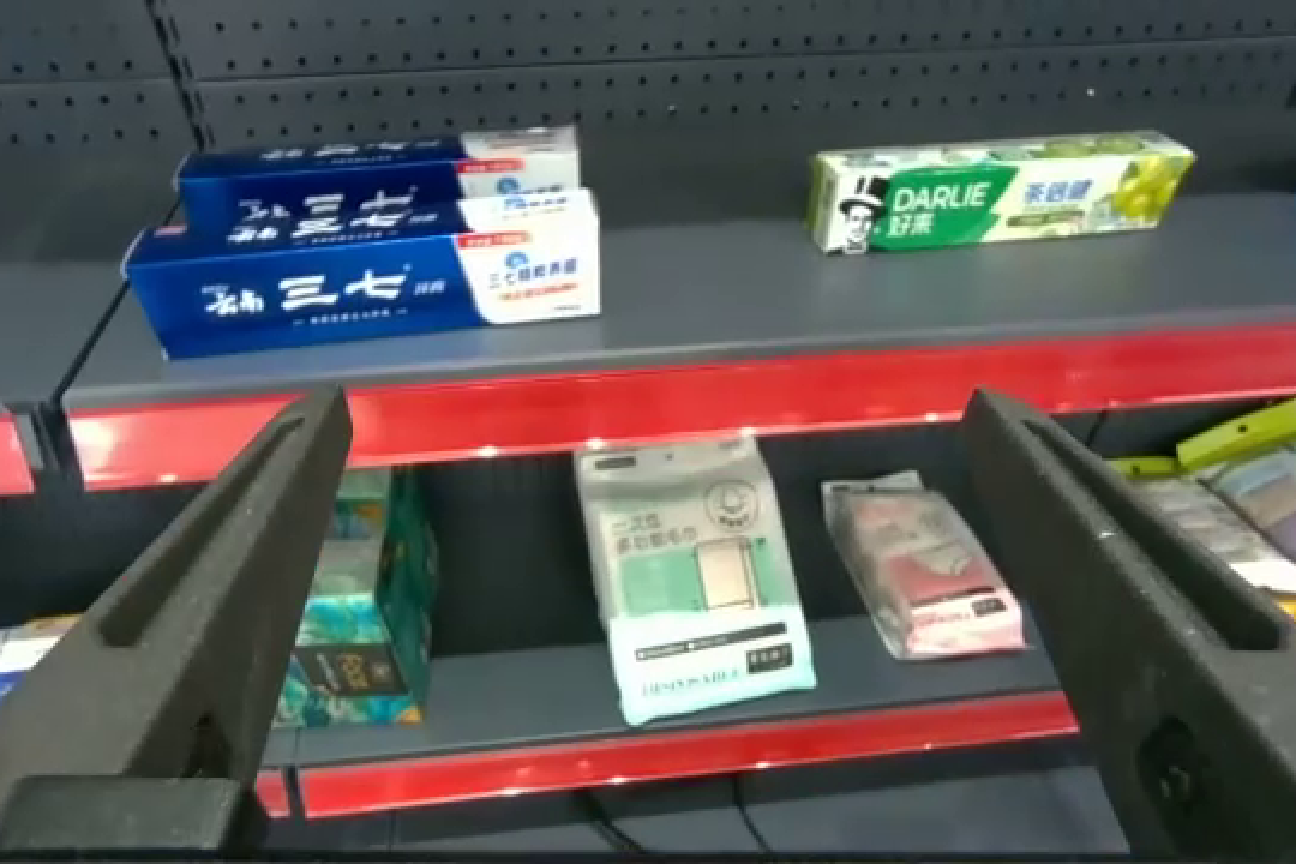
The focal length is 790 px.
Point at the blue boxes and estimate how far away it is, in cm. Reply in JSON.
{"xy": [366, 274], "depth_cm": 38.6}
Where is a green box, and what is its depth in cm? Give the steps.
Position in the image: (1006, 195)
Edge pixels: (810, 204), (1182, 180)
Size in pixels = sqrt((1182 - 810)^2 + (204 - 180)^2) = 373 px
Physical size ≈ 22.7 cm
Depth = focal length * physical size / size in pixels = 790 * 22.7 / 373 = 48.1 cm
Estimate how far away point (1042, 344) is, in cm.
40.6
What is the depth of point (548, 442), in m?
0.40
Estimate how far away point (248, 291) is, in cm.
38.5
